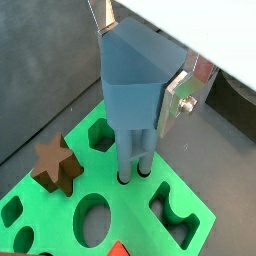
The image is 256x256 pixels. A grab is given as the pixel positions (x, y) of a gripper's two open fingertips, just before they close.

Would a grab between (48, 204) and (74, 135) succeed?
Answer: Yes

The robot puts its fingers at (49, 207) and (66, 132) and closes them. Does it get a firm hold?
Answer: Yes

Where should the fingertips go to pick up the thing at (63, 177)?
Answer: [[36, 196], [78, 145]]

